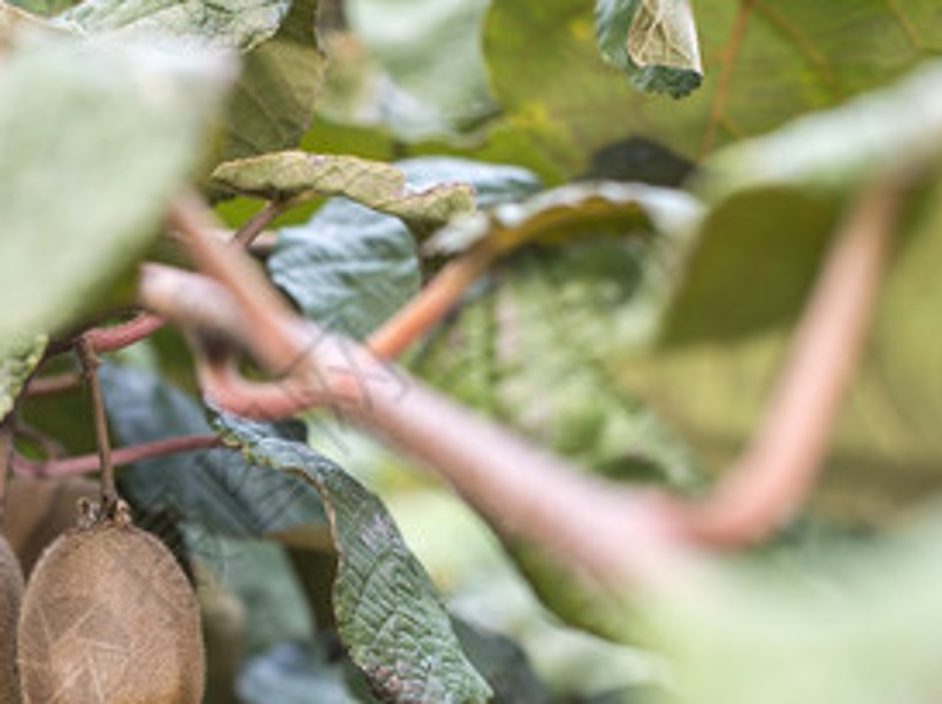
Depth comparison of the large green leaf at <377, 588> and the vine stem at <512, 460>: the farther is the large green leaf.
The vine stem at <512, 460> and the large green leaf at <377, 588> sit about 235mm from each other.
